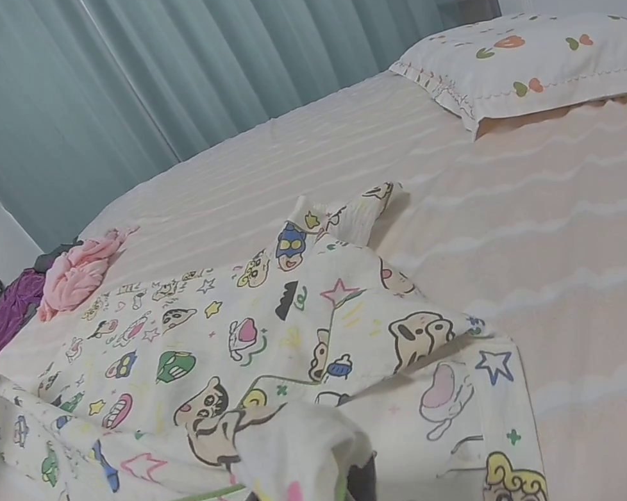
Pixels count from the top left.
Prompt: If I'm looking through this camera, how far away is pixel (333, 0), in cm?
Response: ~130.0 centimetres

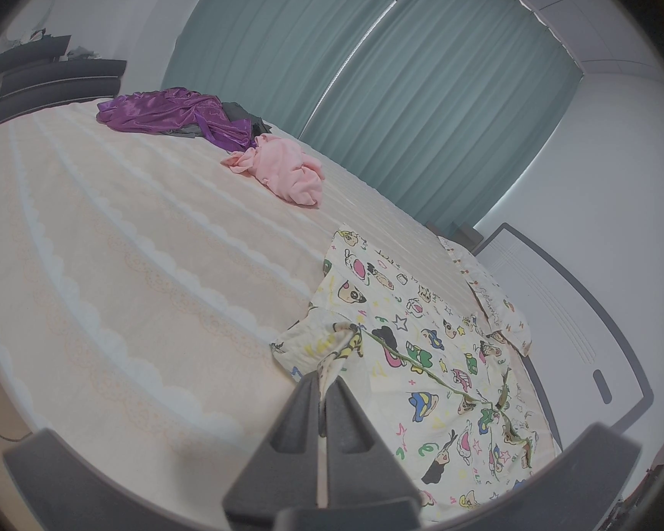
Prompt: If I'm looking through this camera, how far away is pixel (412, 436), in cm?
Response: ~13.5 centimetres

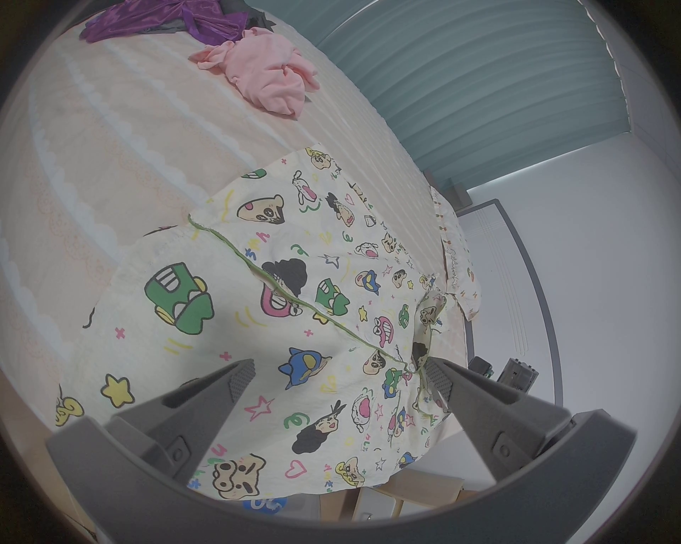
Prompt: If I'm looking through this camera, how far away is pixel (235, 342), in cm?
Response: ~11.6 centimetres

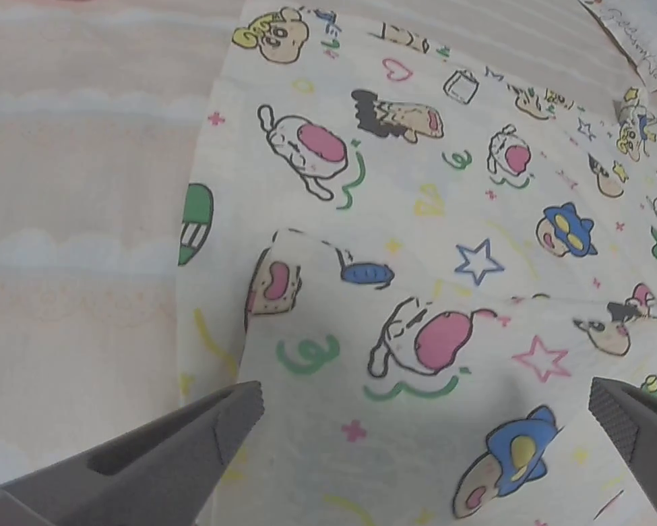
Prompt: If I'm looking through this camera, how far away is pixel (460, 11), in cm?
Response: ~28.9 centimetres

